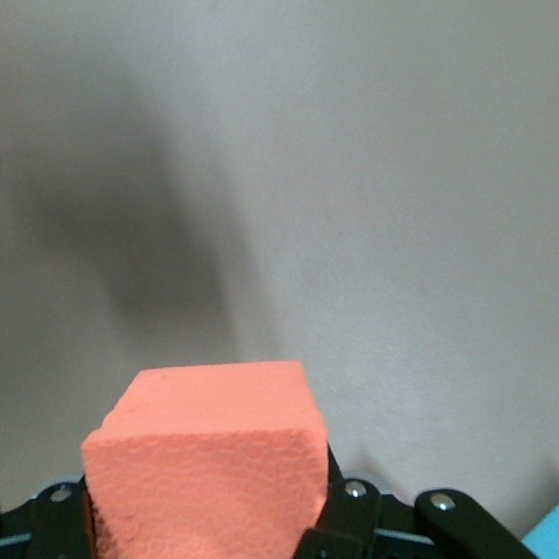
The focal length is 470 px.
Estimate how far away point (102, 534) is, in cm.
11.5
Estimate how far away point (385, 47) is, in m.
0.301
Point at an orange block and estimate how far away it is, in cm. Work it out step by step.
Position in the image: (206, 462)
Edges: (85, 469), (327, 458)
Span in pixels = √((327 − 85)² + (469 − 458)²) = 242 px
Real span ≈ 5.9 cm
Depth = focal length × real span ÷ span in pixels = 470 × 5.9 ÷ 242 = 11.5 cm
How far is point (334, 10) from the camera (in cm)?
30.2
